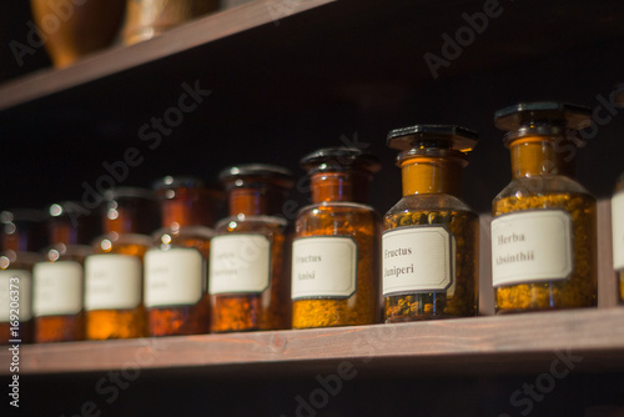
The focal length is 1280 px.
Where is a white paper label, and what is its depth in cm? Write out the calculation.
Position in the image: (531, 247)
Edges: (492, 264), (570, 230)
Size in pixels = sqrt((570 - 492)^2 + (264 - 230)^2) = 85 px
Real size: about 5.7 cm
Depth = focal length * real size / size in pixels = 1280 * 5.7 / 85 = 85.8 cm
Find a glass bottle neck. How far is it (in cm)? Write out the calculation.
Position in the image: (539, 156)
Edges: (512, 156), (573, 159)
Size in pixels = sqrt((573 - 512)^2 + (159 - 156)^2) = 61 px
Real size: about 4.3 cm
Depth = focal length * real size / size in pixels = 1280 * 4.3 / 61 = 90.2 cm
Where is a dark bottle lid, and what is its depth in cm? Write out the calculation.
Position in the image: (543, 115)
Edges: (494, 116), (590, 115)
Size in pixels = sqrt((590 - 494)^2 + (116 - 115)^2) = 96 px
Real size: about 6.7 cm
Depth = focal length * real size / size in pixels = 1280 * 6.7 / 96 = 89.3 cm
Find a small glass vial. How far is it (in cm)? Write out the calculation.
Position in the image: (542, 215)
Edges: (542, 103), (542, 310)
Size in pixels = 310 - 103 = 207 px
Real size: about 14.0 cm
Depth = focal length * real size / size in pixels = 1280 * 14.0 / 207 = 86.6 cm
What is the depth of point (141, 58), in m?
1.097
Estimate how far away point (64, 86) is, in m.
1.165
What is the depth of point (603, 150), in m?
1.002
